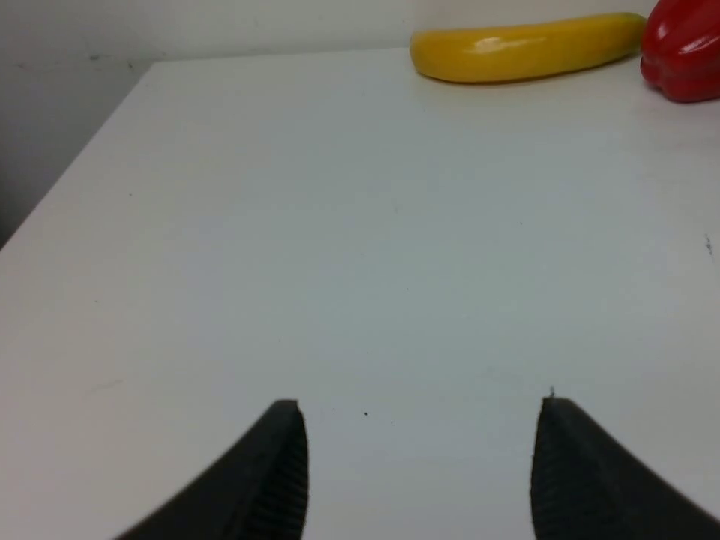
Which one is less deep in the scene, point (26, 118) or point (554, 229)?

point (554, 229)

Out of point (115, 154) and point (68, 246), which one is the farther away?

point (115, 154)

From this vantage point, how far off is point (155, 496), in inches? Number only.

10.6

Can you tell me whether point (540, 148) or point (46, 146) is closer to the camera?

point (540, 148)

